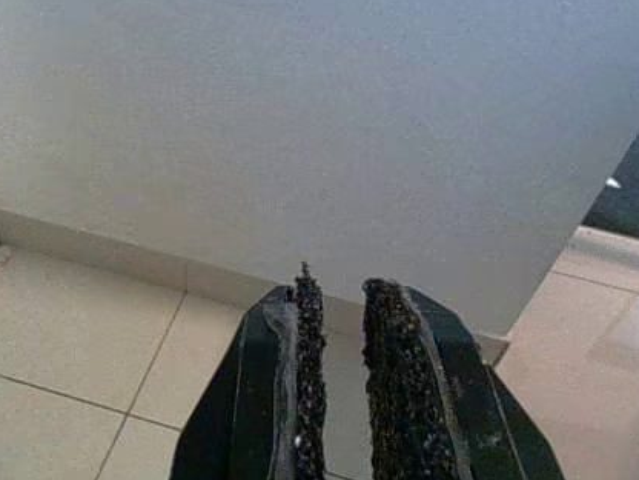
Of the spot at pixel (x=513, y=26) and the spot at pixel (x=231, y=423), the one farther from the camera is the spot at pixel (x=513, y=26).
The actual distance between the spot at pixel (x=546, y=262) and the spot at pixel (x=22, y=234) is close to 85 centimetres.
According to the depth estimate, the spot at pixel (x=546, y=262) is 89 centimetres from the camera.
